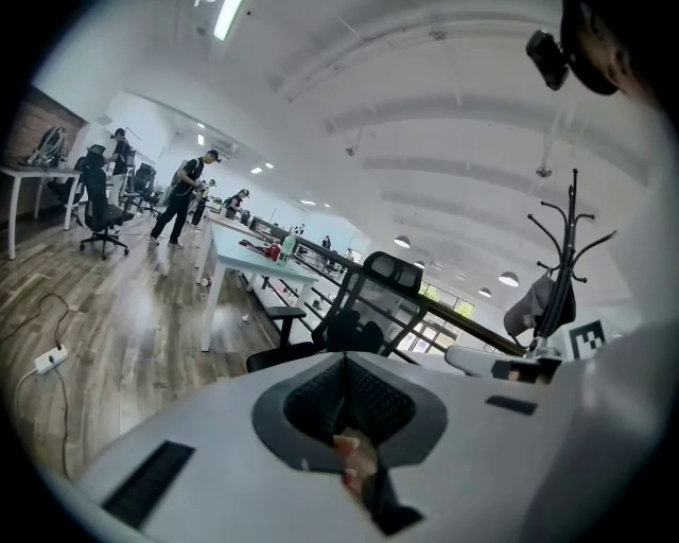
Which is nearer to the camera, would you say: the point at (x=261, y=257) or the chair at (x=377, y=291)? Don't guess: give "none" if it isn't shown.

the chair at (x=377, y=291)

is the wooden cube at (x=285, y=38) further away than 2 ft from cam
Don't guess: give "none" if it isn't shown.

none

